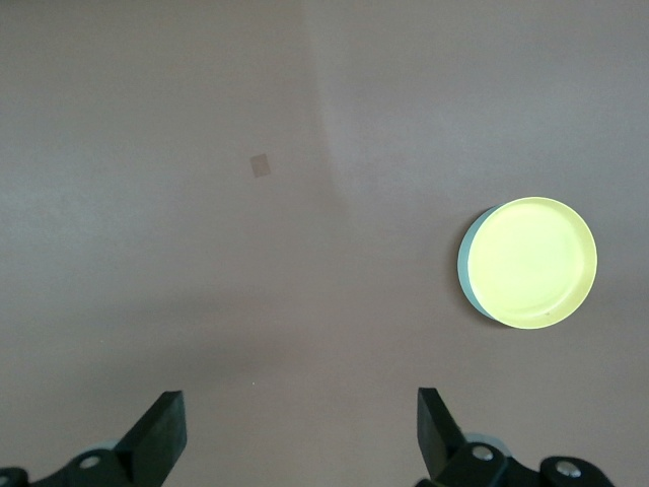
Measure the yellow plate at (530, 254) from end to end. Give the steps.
Physical size ≈ 19.6 cm
Endpoints: (460, 280), (594, 247)
Size in pixels = √((594 − 460)² + (280 − 247)²) = 138 px
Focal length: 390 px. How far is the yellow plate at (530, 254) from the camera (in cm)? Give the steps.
Depth = focal length × physical size / size in pixels = 390 × 19.6 / 138 = 55.4 cm
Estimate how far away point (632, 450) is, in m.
0.61
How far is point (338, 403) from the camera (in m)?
0.59
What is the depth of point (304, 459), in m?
0.59
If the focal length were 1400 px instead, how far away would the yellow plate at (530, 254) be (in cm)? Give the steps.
Depth = focal length × physical size / size in pixels = 1400 × 19.6 / 138 = 198.8 cm
